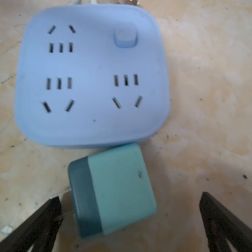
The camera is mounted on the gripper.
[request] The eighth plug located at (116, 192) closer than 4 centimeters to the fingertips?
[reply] Yes.
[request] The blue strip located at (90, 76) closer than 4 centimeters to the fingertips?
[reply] No.
